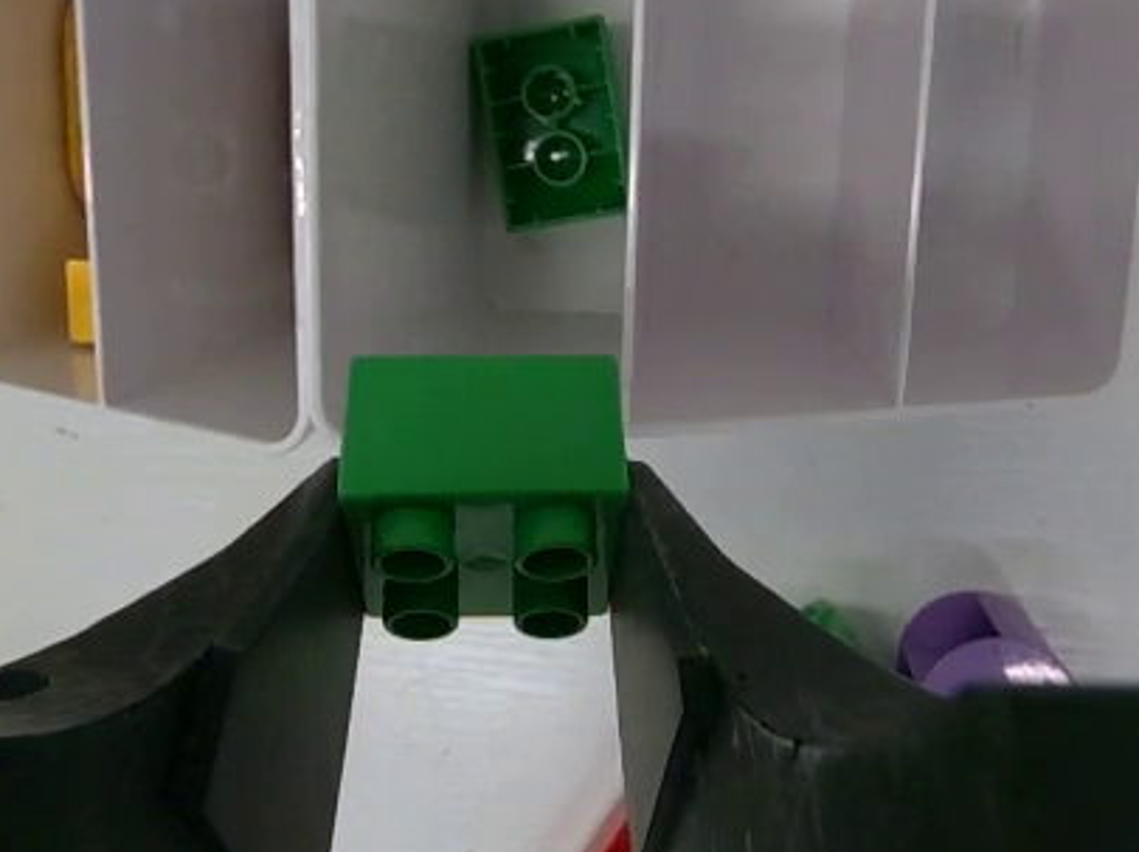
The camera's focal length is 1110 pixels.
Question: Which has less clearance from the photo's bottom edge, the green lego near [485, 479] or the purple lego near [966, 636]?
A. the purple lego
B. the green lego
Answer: A. the purple lego

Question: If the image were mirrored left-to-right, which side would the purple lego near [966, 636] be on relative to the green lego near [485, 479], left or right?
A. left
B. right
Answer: A. left

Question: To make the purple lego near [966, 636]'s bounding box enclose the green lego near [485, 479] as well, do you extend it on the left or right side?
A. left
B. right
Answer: A. left

